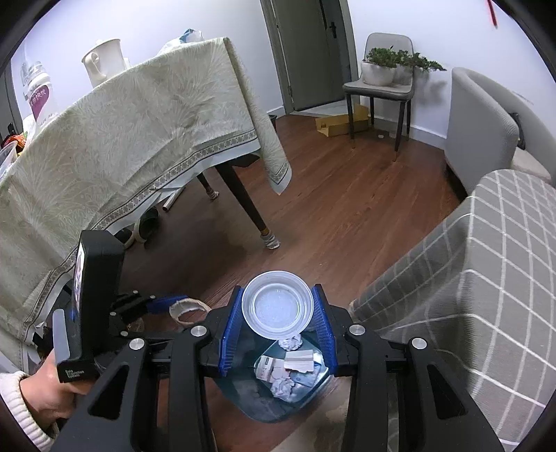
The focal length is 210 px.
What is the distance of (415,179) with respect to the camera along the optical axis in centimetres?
96.0

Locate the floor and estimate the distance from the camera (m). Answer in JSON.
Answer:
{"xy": [340, 194], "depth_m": 0.978}

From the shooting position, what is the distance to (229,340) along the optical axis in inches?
3.06

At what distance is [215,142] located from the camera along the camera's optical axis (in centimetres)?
41.3

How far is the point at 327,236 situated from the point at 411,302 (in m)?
0.597

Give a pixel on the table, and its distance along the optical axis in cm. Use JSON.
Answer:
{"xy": [168, 127], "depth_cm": 33.5}

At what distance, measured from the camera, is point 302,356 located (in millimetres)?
496

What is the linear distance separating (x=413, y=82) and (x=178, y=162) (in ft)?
4.924

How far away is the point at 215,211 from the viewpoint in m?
1.070

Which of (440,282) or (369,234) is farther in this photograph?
(369,234)

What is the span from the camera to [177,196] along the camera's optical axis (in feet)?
4.111

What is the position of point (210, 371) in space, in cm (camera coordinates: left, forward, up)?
(2.4, 6.2, -4.9)

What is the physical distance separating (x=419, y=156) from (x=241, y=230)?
47.44 inches

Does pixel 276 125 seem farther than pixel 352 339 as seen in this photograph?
Yes

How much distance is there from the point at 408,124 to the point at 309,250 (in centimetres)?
125.6

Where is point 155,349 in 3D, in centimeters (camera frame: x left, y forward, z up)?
(4.8, 6.5, -4.6)

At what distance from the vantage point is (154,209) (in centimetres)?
109.7

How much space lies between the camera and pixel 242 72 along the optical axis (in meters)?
0.357

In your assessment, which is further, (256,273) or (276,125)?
(276,125)
